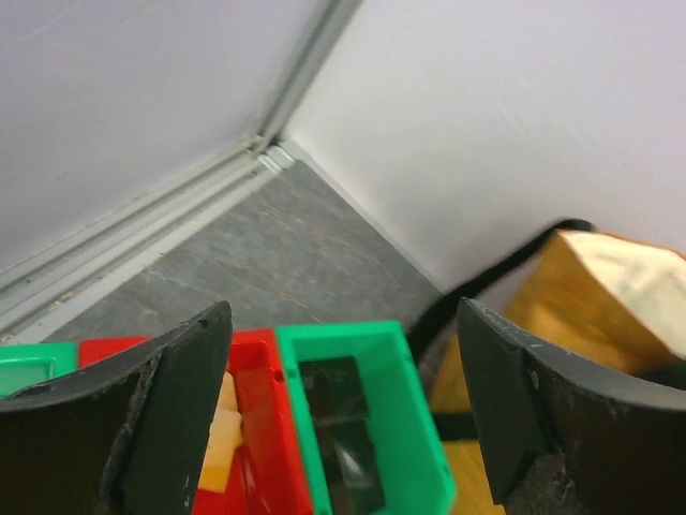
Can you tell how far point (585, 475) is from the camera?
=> 2.8 in
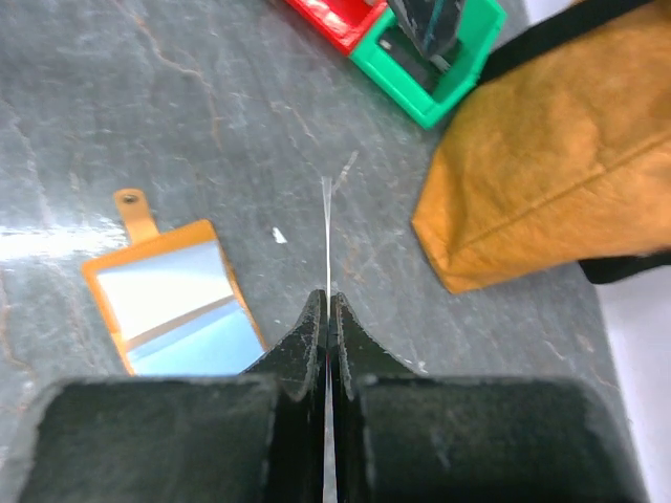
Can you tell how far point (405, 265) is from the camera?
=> 17.7 in
